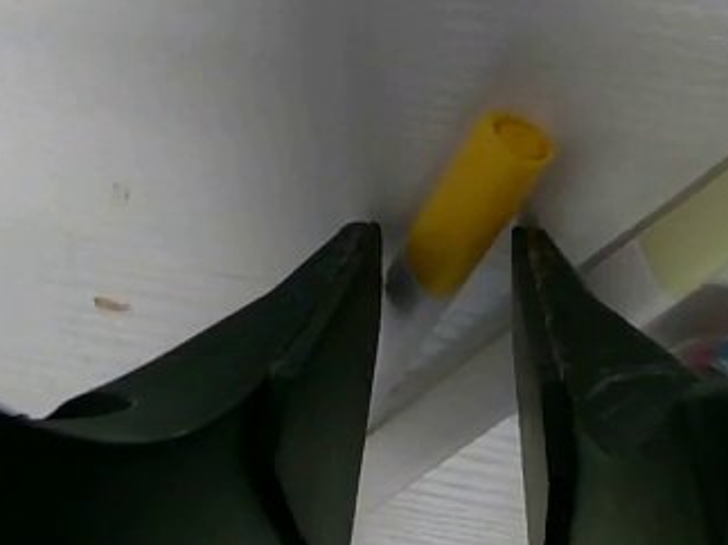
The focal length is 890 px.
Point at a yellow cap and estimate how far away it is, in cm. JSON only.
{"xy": [503, 156], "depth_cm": 13.4}
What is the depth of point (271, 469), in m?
0.074
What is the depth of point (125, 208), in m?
0.153
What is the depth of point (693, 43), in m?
0.126
